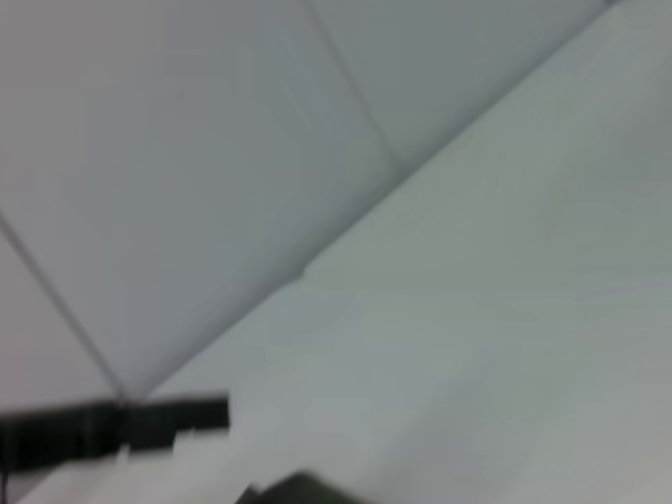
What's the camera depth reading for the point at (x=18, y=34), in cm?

88.6 cm.

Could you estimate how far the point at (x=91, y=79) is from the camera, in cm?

92.0 cm.

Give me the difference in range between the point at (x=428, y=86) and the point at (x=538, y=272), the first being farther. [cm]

42.9 cm.

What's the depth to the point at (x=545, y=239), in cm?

73.1 cm.

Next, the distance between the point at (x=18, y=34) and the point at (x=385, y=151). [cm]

40.3 cm.

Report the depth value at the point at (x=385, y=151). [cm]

109.1 cm.

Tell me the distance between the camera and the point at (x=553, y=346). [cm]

58.5 cm.

